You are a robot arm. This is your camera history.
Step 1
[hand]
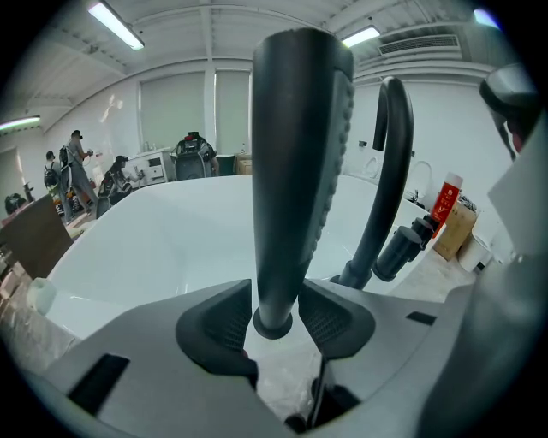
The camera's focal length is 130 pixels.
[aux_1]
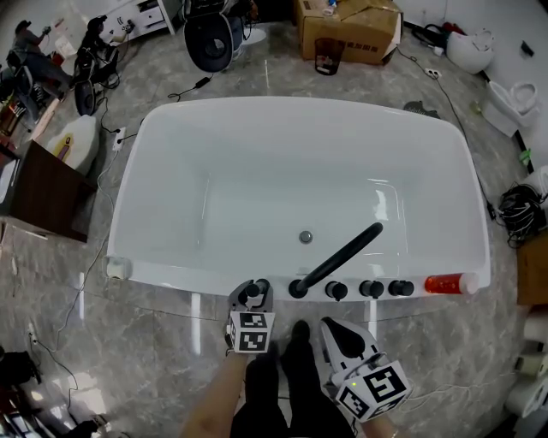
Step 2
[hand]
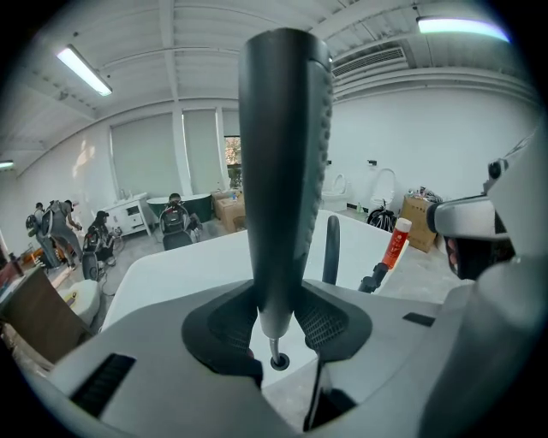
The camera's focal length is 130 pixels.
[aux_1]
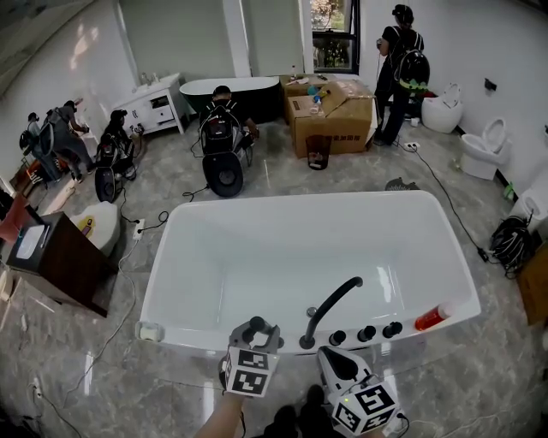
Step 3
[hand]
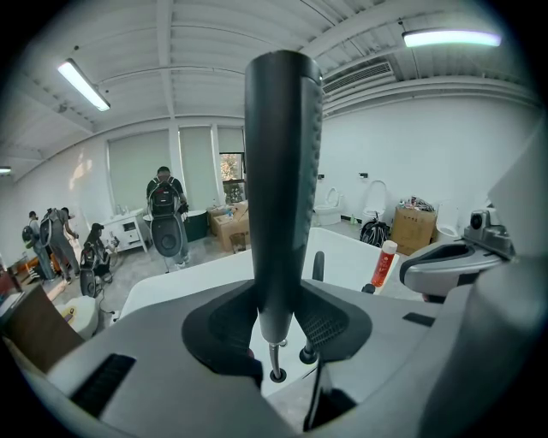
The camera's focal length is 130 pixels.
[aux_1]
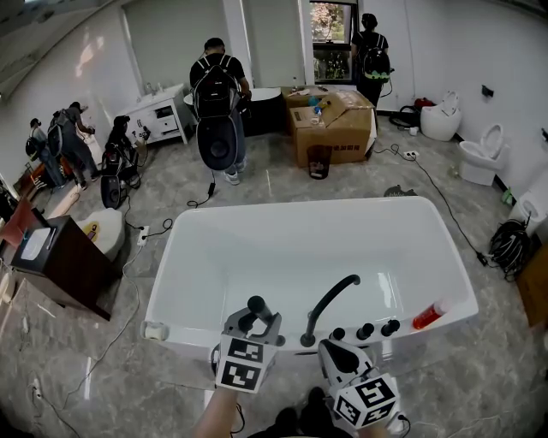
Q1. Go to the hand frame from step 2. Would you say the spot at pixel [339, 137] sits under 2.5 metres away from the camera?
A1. Nope.

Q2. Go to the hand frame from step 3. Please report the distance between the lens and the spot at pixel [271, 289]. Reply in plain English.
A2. Along the camera's viewing axis, the spot at pixel [271, 289] is 0.09 metres out.

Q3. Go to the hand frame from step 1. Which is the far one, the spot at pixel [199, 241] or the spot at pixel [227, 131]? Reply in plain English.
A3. Comparing the spot at pixel [199, 241] with the spot at pixel [227, 131], the object at greater depth is the spot at pixel [227, 131].

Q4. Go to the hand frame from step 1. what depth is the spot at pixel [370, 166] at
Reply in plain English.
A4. Along the camera's viewing axis, the spot at pixel [370, 166] is 2.67 metres out.

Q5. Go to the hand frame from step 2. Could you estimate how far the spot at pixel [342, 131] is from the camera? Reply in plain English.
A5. The spot at pixel [342, 131] is at a depth of 3.12 metres.

